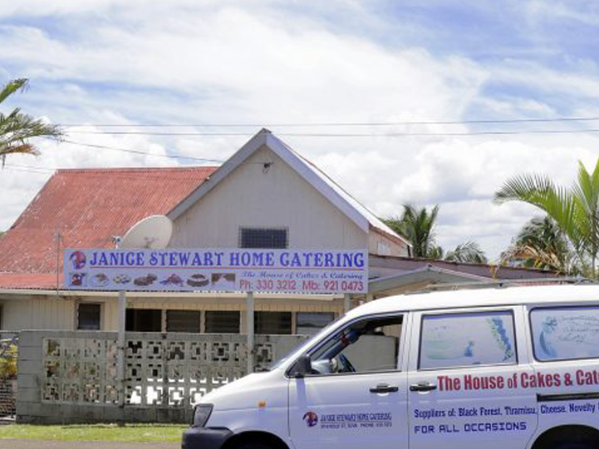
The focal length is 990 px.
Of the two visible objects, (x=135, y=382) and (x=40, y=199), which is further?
(x=40, y=199)

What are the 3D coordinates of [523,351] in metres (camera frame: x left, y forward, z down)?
(-1.97, 8.70, 1.11)

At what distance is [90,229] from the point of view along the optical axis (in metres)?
25.7

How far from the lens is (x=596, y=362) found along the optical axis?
8548mm

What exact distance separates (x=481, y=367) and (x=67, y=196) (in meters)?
20.4

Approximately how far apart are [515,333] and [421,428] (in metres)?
1.18

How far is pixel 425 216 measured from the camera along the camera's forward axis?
147ft

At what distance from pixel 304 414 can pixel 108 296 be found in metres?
13.3

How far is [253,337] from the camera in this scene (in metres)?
14.5

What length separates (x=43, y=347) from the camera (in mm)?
15080

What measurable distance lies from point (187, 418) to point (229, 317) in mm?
7424

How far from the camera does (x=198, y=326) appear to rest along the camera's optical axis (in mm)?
21848

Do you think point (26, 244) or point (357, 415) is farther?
point (26, 244)

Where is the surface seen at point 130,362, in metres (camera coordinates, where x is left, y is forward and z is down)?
(2.54, 14.90, 2.07)

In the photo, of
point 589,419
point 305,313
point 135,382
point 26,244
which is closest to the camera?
point 589,419

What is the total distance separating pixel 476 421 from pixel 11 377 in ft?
30.6

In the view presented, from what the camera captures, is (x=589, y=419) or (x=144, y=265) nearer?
(x=589, y=419)

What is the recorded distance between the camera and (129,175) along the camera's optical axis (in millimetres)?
28162

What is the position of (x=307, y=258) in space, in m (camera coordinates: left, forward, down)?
(-0.12, 14.65, 0.50)

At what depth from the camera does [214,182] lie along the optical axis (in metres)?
22.7

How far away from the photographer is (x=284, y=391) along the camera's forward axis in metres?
8.97

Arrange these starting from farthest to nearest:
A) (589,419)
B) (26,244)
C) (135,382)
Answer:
(26,244)
(135,382)
(589,419)

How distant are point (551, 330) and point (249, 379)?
2766mm
